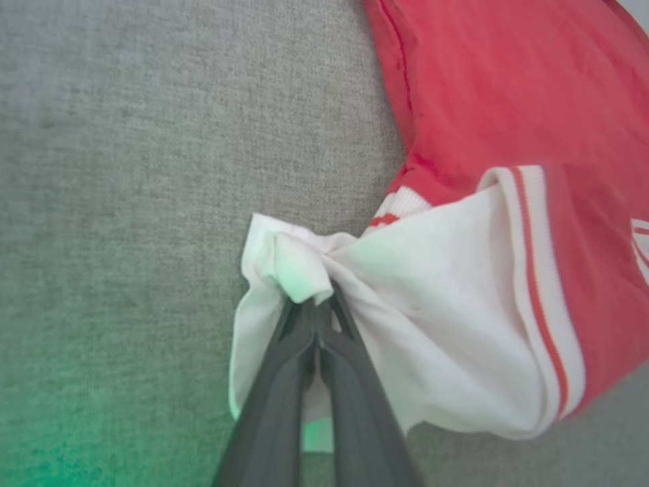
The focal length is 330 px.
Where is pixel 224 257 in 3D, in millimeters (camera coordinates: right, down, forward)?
(-30, 4, 100)

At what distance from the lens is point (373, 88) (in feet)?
0.44

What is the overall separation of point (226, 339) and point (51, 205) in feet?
0.20

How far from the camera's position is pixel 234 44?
116 mm

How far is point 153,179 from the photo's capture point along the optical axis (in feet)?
0.32

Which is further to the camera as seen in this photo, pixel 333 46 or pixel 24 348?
pixel 333 46

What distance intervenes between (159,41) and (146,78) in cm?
1.6

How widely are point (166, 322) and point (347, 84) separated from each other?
106 mm

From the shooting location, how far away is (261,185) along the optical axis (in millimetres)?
108

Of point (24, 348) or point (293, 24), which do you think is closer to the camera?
point (24, 348)

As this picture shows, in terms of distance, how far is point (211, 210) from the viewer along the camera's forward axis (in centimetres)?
10.1

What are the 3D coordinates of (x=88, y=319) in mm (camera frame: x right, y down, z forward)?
(-62, 20, 86)

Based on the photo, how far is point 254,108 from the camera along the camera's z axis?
11.3 cm

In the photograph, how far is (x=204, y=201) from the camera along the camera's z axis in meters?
0.10

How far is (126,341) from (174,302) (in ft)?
0.05

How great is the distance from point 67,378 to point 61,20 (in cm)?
10.8

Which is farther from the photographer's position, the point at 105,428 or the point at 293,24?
the point at 293,24

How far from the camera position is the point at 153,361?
0.09 m

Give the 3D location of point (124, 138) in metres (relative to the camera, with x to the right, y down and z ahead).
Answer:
(-0.060, -0.031, 0.097)

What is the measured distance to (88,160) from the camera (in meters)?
0.09

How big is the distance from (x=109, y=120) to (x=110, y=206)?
0.089ft
